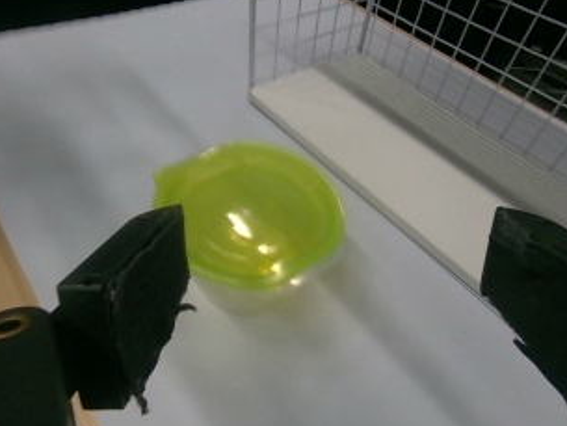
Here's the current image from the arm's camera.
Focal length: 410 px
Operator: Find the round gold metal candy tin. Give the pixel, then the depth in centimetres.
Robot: not found
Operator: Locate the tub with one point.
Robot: (x=261, y=216)
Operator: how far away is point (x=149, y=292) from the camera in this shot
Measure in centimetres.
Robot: 7.4 cm
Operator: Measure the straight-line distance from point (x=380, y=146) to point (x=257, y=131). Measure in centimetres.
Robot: 11.1 cm
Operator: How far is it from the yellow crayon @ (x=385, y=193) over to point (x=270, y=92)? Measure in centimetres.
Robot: not visible
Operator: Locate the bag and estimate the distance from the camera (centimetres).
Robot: no bag in view
